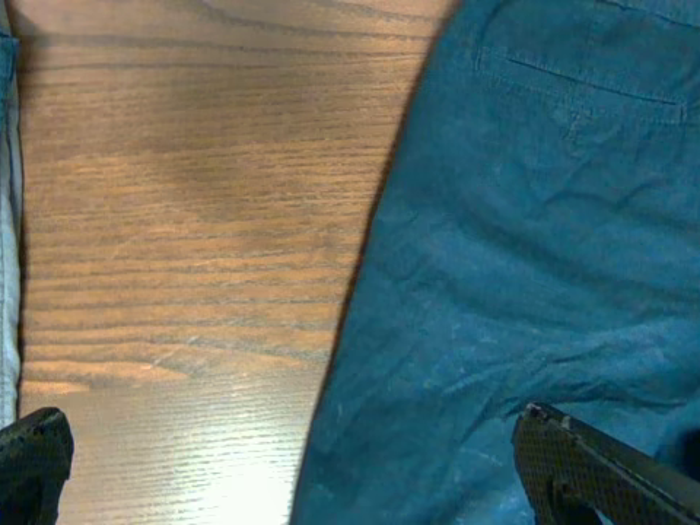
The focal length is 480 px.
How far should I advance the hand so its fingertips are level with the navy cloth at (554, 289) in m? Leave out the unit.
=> 0.196
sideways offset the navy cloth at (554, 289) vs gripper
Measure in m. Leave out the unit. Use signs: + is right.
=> 0.169
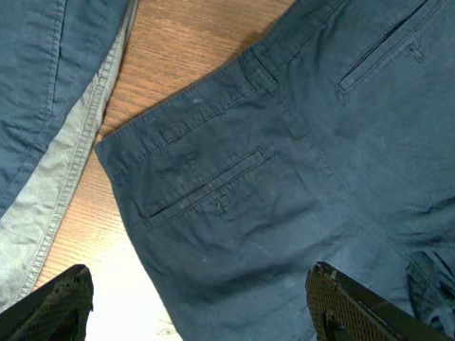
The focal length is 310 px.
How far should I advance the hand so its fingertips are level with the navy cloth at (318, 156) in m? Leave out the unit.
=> 0.237
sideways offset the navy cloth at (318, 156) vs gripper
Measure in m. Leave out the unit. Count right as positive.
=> 0.129
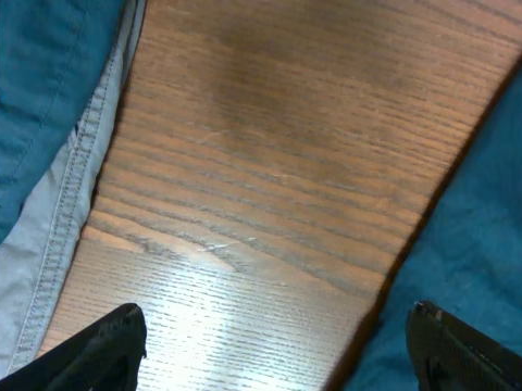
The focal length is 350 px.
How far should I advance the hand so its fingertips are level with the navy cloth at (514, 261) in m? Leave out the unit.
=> 0.132
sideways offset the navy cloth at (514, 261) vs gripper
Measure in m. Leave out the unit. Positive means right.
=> 0.169
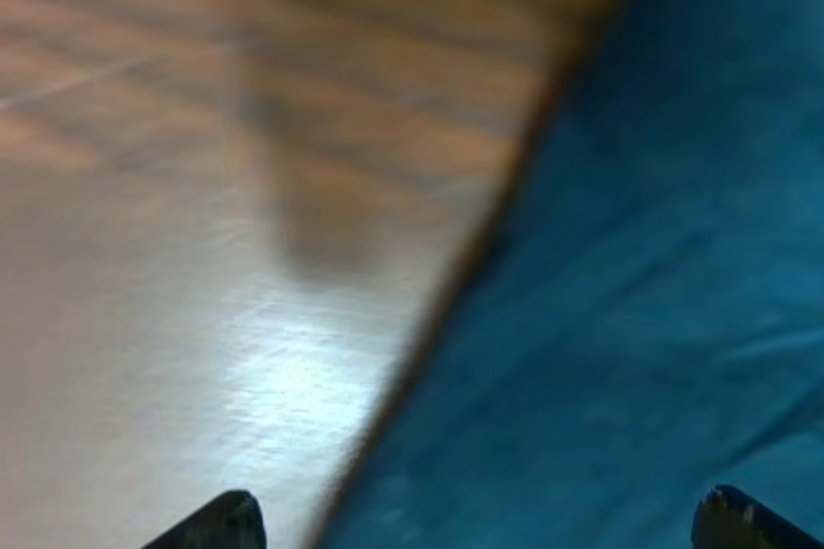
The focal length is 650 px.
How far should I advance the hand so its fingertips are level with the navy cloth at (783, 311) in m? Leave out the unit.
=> 0.084
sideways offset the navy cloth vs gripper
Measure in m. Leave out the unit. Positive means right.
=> 0.082
